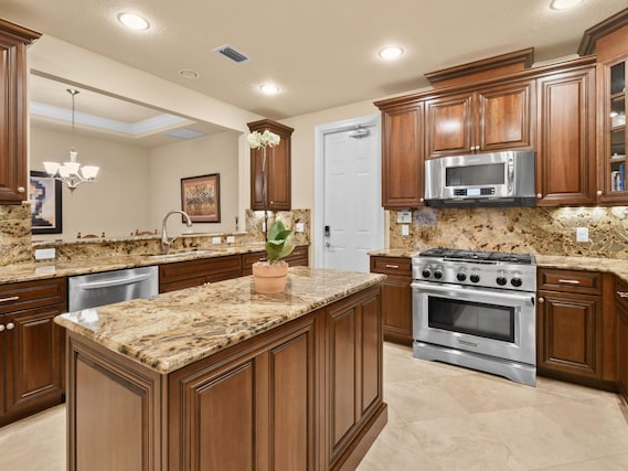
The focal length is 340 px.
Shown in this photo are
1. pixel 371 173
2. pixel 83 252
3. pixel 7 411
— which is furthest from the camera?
pixel 371 173

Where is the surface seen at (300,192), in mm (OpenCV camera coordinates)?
(-188, -603, 4768)

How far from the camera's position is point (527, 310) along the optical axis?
2.67 m

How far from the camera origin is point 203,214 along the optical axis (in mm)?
5958

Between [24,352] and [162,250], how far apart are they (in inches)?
62.3

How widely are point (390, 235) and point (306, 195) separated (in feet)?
4.39

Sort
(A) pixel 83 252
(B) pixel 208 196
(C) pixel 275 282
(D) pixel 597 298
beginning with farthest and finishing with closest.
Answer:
(B) pixel 208 196 > (A) pixel 83 252 > (D) pixel 597 298 > (C) pixel 275 282

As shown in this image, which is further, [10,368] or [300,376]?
[10,368]

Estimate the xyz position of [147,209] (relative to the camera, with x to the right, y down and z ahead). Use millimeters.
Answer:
(-3354, -532, 6801)

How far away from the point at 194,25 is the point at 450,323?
127 inches

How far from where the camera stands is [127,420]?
993 mm

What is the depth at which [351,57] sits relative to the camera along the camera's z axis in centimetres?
312

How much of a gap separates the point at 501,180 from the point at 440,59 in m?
1.24

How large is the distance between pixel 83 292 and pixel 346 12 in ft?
9.00

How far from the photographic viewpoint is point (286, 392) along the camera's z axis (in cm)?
128

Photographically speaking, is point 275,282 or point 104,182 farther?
point 104,182

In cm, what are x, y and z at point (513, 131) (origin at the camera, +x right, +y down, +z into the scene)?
(174, -90, 299)

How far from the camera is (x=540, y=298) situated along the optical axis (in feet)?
8.75

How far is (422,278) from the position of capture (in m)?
3.13

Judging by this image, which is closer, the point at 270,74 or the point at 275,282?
the point at 275,282

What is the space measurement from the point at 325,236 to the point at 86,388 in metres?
3.62

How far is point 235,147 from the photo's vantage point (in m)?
5.53

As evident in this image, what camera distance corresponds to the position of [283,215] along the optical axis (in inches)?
192
